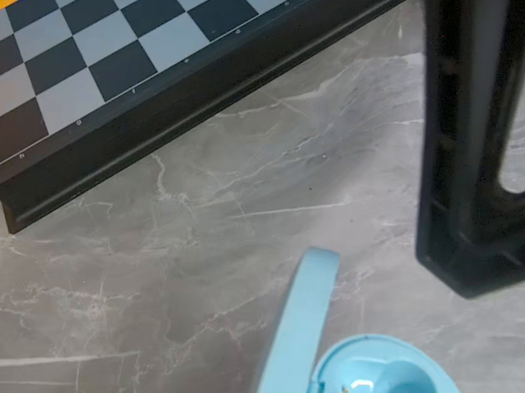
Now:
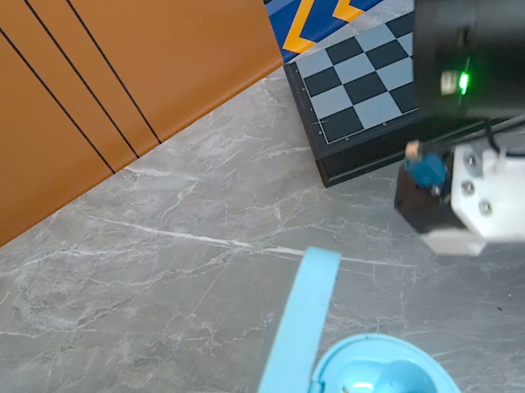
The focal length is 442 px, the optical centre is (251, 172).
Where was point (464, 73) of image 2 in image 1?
moved
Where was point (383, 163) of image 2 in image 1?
[103, 175]
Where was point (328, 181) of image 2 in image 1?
[16, 223]
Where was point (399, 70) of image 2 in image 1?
[106, 31]
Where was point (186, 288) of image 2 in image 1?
out of view
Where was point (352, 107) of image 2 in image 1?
[34, 98]
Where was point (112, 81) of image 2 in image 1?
out of view
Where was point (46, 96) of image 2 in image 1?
out of view
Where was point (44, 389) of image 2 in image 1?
out of view
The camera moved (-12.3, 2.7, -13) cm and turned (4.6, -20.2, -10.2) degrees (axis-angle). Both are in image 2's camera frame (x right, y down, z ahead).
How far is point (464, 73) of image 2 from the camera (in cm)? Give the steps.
Match in image 1: it moved, so can't triangulate
Depth by eye ~ 13.8 cm
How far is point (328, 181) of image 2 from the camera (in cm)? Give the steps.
Match in image 1: (16, 223)
Lens distortion: small
Without the rotation = (16, 223) rotated by (-4.6, 20.2, 10.2) degrees = (181, 226)
Shift in x = 181 - 328 = -147 px
Pixels from centre = 181 - 251 = -70 px
Depth = (focal length * move right - pixels from centre * move ahead) / shift = (442 * (-12.3) - (-70) * (-13)) / (-147) = (-5436.6 - 910) / (-147) = -6346.6 / (-147) = 43.2 cm
